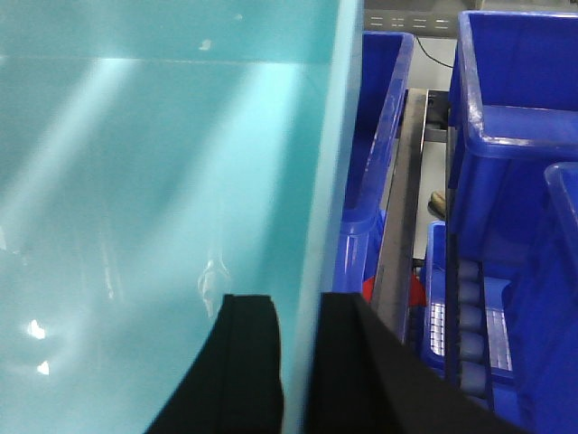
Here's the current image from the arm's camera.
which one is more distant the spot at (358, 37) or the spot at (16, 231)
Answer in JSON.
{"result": "spot at (16, 231)"}
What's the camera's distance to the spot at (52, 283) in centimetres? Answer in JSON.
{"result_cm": 23.8}
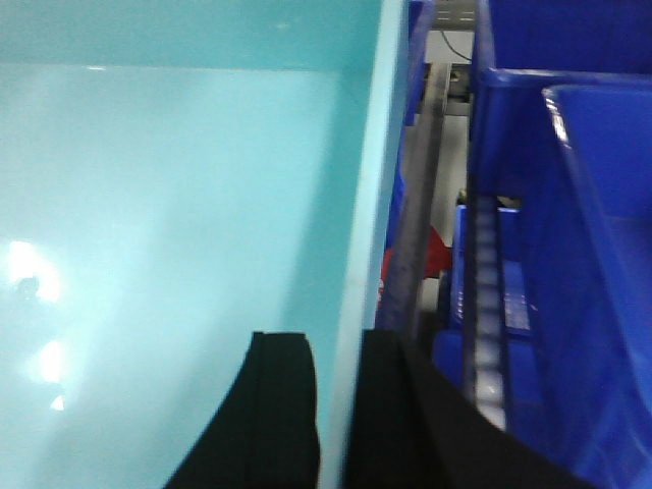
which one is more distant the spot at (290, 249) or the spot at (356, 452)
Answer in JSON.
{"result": "spot at (290, 249)"}
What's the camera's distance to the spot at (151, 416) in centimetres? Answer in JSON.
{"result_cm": 21.0}
